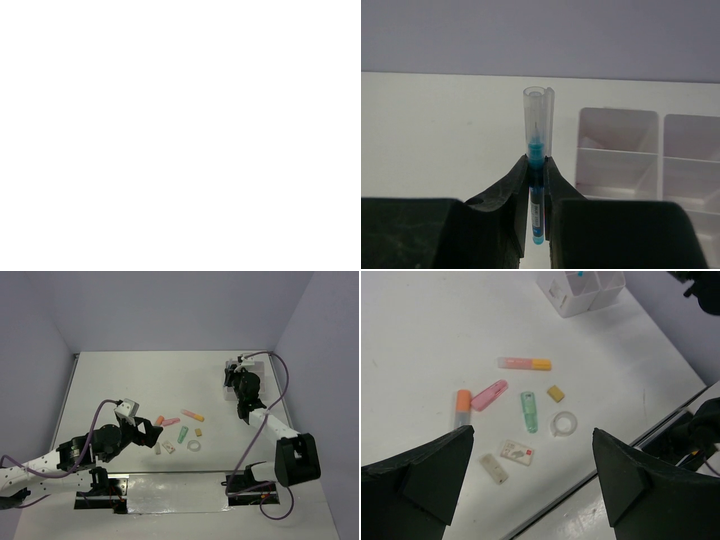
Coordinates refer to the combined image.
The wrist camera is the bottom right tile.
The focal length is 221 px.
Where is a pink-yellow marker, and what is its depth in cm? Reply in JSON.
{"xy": [524, 363], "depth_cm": 47.3}
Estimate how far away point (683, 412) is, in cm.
55.2
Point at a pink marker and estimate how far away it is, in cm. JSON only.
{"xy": [489, 395], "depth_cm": 42.4}
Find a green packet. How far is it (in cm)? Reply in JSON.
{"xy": [528, 411], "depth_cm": 43.3}
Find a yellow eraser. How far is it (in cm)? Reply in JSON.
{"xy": [556, 393], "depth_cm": 46.7}
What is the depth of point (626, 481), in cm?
9.1
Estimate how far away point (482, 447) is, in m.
0.394
